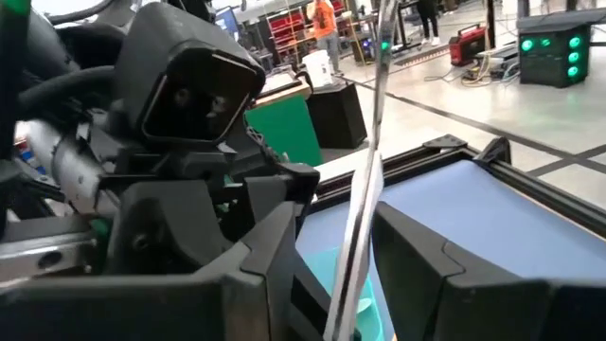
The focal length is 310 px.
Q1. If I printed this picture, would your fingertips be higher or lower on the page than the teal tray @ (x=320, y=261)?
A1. higher

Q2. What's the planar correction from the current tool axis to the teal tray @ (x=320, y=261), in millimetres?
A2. right: 11; down: 171

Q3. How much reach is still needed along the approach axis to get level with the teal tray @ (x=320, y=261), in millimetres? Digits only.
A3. 202

